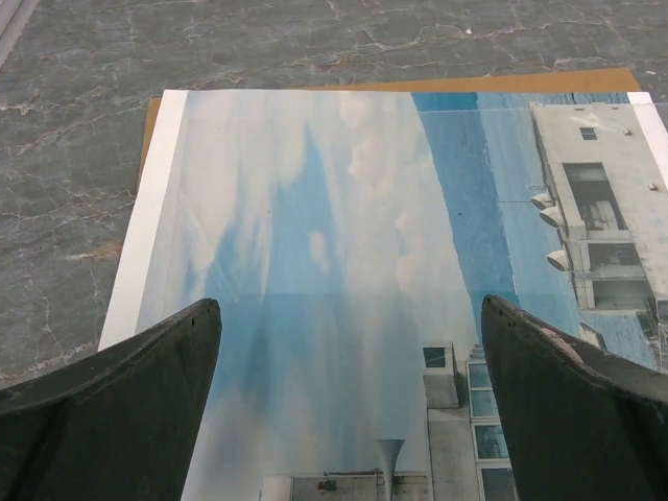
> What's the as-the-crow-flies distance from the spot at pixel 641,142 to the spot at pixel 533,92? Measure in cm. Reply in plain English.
From the spot at pixel 641,142 to the spot at pixel 533,92 it is 6.9 cm.
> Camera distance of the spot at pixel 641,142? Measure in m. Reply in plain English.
The depth of the spot at pixel 641,142 is 0.253 m.
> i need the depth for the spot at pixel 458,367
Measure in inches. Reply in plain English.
Looking through the camera, the spot at pixel 458,367 is about 7.6 in away.
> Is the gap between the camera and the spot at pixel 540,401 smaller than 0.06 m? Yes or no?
No.
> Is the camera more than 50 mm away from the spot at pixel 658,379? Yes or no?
Yes.
